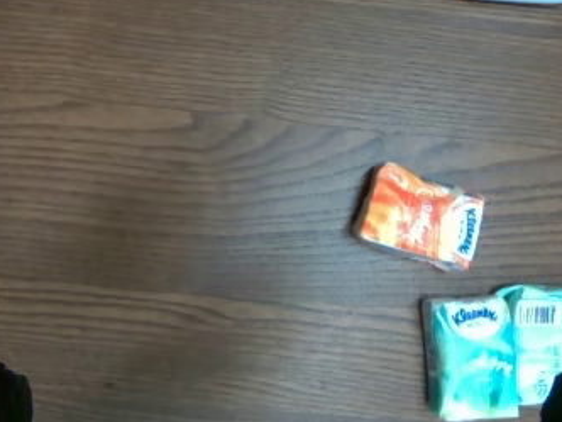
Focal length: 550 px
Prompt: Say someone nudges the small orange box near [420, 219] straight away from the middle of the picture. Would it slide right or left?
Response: right

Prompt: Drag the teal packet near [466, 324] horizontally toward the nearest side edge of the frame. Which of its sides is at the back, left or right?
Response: left

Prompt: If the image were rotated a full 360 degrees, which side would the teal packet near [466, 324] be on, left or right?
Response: right

